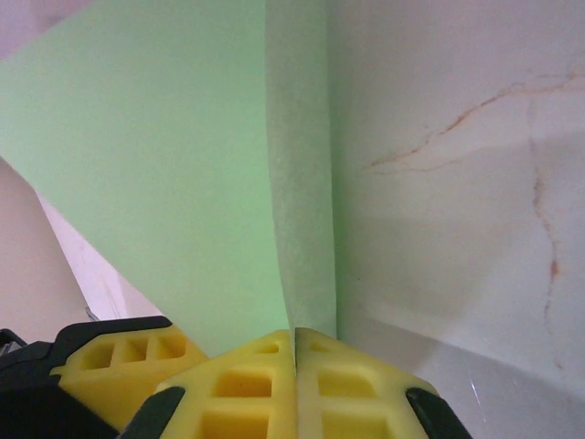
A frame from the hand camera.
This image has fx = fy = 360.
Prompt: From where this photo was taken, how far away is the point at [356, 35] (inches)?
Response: 3.2 in.

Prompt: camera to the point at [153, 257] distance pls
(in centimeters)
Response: 12.9 cm.

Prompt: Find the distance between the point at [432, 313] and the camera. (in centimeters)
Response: 9.4 cm.

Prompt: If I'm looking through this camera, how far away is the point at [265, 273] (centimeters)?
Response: 11.4 cm.

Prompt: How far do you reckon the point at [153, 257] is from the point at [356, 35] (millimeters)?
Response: 98 mm.

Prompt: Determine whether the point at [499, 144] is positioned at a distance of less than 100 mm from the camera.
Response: Yes.

